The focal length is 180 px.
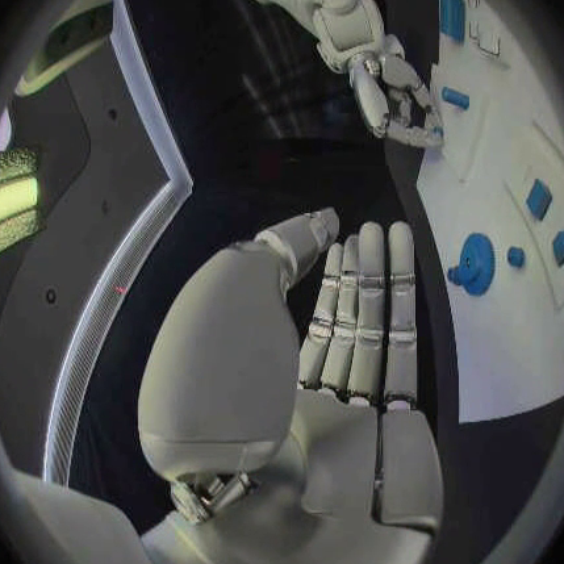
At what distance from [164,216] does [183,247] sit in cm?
45.0

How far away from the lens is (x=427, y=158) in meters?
0.27

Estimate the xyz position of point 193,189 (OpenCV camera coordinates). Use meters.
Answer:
(-0.802, -0.675, 1.440)

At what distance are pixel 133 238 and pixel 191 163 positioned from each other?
0.78 metres

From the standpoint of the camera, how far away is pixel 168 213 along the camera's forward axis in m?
1.28

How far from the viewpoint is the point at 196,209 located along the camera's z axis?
1.24 m

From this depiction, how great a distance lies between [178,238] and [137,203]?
48.0 cm

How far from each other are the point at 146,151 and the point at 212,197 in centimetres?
73.4

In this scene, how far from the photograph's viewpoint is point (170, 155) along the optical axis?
49.75 inches

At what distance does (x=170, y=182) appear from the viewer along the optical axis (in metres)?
1.29

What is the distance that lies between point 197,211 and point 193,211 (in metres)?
0.06

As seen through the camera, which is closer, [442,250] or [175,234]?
[442,250]

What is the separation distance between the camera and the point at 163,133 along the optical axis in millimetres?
1193

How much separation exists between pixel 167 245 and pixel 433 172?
1.45 metres

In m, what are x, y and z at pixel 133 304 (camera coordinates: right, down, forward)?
(-1.024, 0.120, 0.978)

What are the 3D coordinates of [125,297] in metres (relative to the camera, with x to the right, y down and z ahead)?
(-1.145, 0.089, 1.011)

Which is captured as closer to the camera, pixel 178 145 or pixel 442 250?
pixel 442 250

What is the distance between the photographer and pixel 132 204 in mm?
1062

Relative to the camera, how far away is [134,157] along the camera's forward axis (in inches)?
40.58

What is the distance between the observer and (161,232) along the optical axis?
4.063 ft
